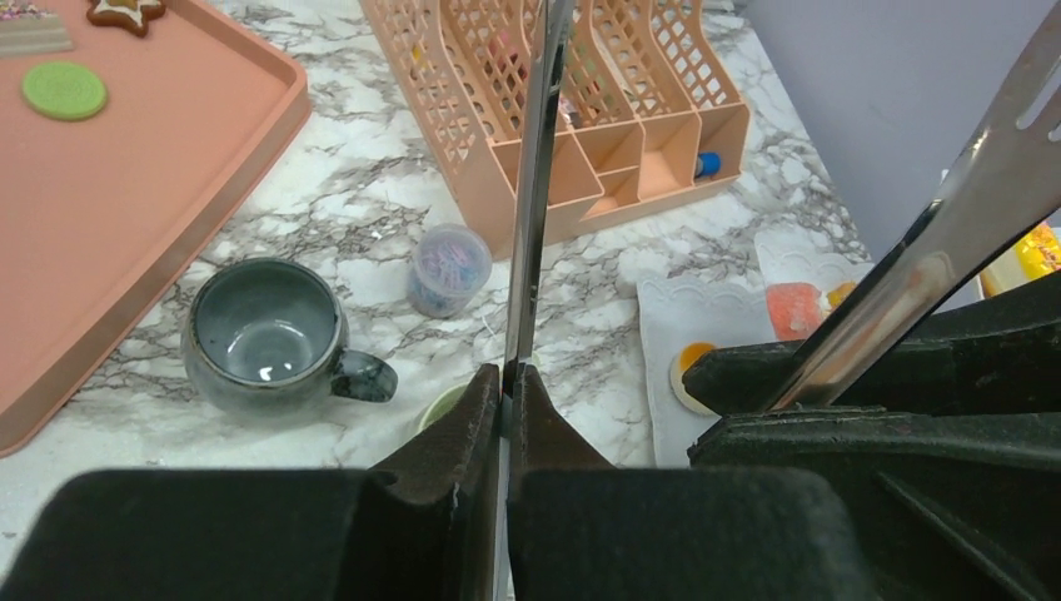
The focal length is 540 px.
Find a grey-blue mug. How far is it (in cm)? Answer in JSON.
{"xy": [270, 359], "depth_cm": 37.4}
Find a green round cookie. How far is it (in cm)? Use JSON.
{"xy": [64, 90], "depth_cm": 36.7}
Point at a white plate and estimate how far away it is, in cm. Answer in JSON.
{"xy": [695, 312], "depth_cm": 55.5}
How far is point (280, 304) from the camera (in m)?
0.36
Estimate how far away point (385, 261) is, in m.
0.44
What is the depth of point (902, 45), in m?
0.68
